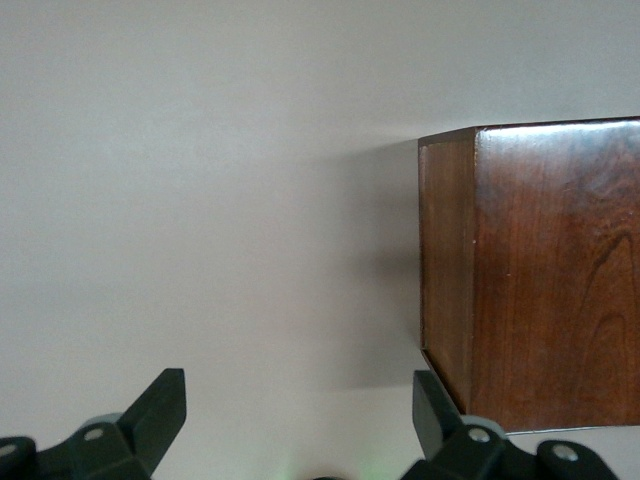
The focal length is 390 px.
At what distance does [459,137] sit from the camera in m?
0.420

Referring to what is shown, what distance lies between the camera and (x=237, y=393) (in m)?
0.662

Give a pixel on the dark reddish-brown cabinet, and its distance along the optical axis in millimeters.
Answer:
[540,280], 405 millimeters

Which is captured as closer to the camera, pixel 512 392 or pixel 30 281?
pixel 512 392

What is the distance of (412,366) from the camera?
658 mm

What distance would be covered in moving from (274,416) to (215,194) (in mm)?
393

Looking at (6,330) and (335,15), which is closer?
(335,15)

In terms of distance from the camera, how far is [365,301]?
633 mm

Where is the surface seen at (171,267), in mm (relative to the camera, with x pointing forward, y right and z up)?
(614, -241, -37)

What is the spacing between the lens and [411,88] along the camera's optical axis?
0.567m

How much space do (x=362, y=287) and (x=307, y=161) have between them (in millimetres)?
218

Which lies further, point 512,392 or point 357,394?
point 357,394

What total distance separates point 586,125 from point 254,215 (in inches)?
17.08

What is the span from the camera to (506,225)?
0.393 metres

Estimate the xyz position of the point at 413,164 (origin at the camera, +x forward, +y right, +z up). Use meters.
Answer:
(0.589, 0.137, 0.122)

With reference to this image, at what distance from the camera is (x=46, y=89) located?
0.555 meters

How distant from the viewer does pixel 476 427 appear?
0.466ft

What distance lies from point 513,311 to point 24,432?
805mm
